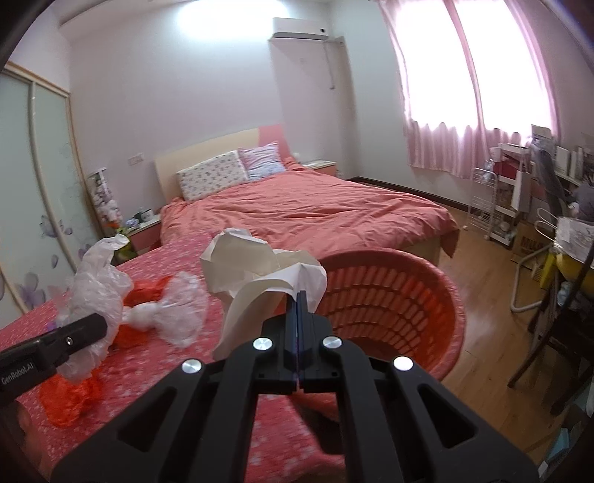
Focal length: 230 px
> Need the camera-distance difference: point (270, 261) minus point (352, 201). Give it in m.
-1.12 m
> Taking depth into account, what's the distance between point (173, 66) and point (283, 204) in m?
2.07 m
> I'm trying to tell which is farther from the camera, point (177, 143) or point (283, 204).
Point (177, 143)
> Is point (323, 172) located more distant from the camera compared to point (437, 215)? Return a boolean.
True
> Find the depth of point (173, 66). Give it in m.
1.64 m
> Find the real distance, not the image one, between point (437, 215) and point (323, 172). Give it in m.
1.72 m
